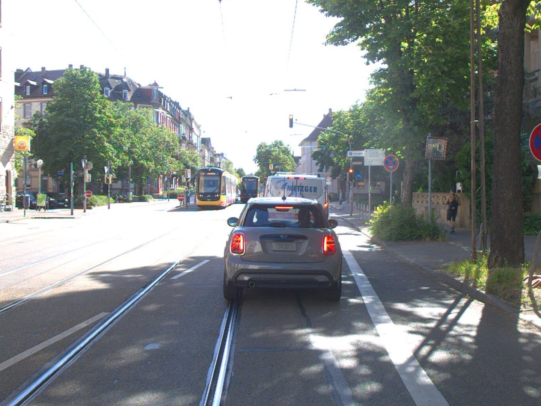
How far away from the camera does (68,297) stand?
9.10m

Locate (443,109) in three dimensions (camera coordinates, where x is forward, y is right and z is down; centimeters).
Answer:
(2487, 719, -371)

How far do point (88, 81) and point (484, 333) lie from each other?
59.9 meters

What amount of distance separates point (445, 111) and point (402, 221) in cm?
686

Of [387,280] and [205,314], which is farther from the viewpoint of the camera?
[387,280]

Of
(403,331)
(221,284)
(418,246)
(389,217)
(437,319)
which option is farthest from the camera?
(389,217)

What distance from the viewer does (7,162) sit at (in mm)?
42841

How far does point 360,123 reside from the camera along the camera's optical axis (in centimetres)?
5883

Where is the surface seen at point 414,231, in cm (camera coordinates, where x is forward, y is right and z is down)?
(1977, 473, 91)

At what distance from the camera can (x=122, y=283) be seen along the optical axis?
34.1 feet

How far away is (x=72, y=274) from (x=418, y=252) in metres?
9.28

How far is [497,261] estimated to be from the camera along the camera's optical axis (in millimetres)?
11011

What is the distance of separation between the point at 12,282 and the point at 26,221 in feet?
83.9

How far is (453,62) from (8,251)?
15.0m

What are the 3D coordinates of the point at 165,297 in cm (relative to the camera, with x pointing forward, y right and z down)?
(887, -151, 130)

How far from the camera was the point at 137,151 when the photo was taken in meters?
72.9

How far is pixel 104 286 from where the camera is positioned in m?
10.0

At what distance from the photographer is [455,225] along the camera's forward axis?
22254mm

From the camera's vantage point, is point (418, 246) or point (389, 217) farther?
point (389, 217)

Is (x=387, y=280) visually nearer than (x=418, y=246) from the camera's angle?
Yes

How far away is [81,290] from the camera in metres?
9.77

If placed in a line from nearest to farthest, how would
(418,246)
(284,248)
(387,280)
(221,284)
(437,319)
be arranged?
(437,319) < (284,248) < (221,284) < (387,280) < (418,246)

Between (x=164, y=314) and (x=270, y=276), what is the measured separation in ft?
4.91
